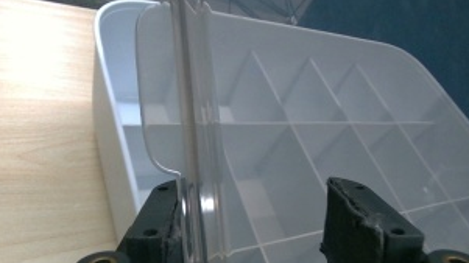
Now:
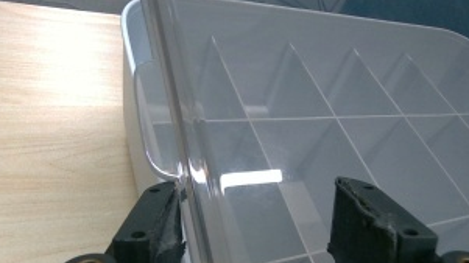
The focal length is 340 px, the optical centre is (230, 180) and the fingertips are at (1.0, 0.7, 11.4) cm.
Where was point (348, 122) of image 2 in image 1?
[301, 127]
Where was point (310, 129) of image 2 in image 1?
[267, 133]
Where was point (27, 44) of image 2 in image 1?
out of view
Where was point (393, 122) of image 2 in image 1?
[341, 128]
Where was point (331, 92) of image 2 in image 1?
[287, 99]
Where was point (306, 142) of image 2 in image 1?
[263, 144]
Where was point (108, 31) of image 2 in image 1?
[76, 25]
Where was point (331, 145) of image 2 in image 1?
[285, 148]
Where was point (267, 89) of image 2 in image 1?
[230, 93]
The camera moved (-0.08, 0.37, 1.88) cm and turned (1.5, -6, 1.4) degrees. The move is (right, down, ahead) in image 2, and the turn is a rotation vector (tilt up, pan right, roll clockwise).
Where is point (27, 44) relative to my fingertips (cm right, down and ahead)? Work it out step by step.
Match in image 1: out of view, so can't triangulate
Depth ≈ 24.8 cm
Right of the camera ≈ -15.0 cm
Down from the camera ≈ -10.1 cm
From the fingertips = (right, down, depth) - fingertips = (-15.0, -10.1, 24.8) - (1.0, 0.7, 11.4) = (-16.0, -10.8, 13.4) cm
If I closed now, would that point be between the fingertips? no
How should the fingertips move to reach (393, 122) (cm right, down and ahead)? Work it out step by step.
Match in image 1: (341, 128)
Lens distortion: small, but the point shifts too little to triangulate reliably
Depth ≈ 25.5 cm
Right of the camera = (x - centre x) · depth / focal length = (393 - 230) · 25.5 / 340 = 12.2 cm
Down from the camera = (y - centre y) · depth / focal length = (122 - 180) · 25.5 / 340 = -4.3 cm
From the fingertips = (right, down, depth) - fingertips = (12.2, -4.3, 25.5) - (1.0, 0.7, 11.4) = (11.2, -5.0, 14.1) cm
If I closed now, would that point be between the fingertips? no
